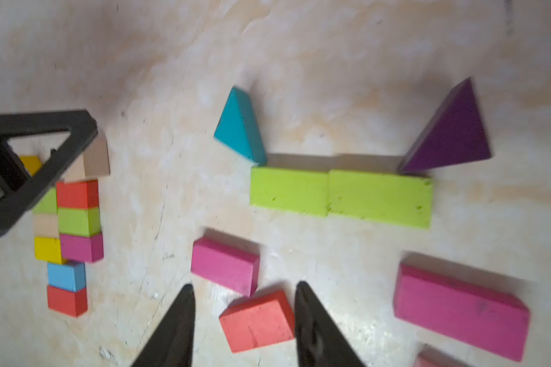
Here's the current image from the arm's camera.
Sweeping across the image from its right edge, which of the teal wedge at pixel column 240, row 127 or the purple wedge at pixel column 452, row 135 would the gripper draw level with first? The purple wedge.
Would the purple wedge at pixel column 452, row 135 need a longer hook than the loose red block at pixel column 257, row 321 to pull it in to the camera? No.
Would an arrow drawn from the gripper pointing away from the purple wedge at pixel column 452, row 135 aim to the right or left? Left.
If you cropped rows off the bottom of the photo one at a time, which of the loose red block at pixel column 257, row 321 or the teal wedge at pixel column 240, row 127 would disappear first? The loose red block.
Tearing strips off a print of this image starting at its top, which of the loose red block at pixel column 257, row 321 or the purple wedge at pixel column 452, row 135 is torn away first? The purple wedge.
